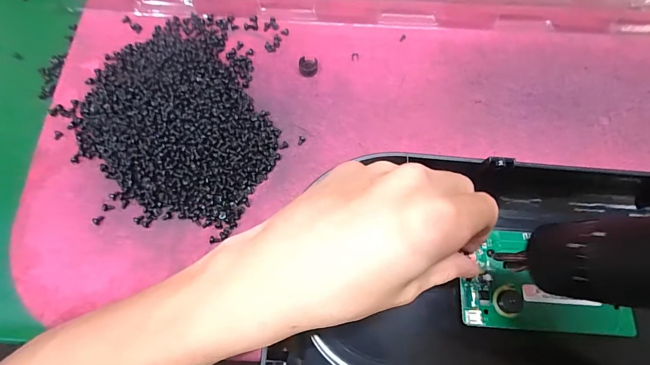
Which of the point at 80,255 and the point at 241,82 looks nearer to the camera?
the point at 80,255

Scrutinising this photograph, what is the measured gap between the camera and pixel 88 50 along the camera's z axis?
27.6cm

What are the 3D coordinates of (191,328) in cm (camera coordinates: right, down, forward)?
(-5.7, 6.3, 15.3)

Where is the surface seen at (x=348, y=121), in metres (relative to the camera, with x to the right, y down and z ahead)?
(0.018, -0.046, 0.268)

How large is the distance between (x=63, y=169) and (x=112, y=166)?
0.111ft

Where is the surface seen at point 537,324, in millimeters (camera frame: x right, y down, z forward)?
(131, 88, 220)

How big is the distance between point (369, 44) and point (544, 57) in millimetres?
147

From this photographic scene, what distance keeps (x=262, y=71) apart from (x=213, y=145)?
0.252 ft

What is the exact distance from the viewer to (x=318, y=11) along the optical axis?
0.296m

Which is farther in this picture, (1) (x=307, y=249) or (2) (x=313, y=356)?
(2) (x=313, y=356)

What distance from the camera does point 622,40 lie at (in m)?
0.308

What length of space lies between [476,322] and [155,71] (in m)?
0.268

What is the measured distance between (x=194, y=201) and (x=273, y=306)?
118mm

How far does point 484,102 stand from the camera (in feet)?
0.916

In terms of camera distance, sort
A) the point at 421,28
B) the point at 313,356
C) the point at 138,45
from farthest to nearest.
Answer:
the point at 421,28, the point at 138,45, the point at 313,356

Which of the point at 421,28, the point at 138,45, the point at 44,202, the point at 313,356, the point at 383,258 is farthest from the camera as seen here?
the point at 421,28

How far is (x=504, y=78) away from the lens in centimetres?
28.7

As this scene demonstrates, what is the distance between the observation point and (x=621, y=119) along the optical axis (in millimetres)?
281

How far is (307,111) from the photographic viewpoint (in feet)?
0.884

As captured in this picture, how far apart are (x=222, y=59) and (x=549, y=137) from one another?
0.259 m

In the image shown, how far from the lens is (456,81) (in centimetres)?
28.4

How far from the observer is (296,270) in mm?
150

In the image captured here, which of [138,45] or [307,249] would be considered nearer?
[307,249]
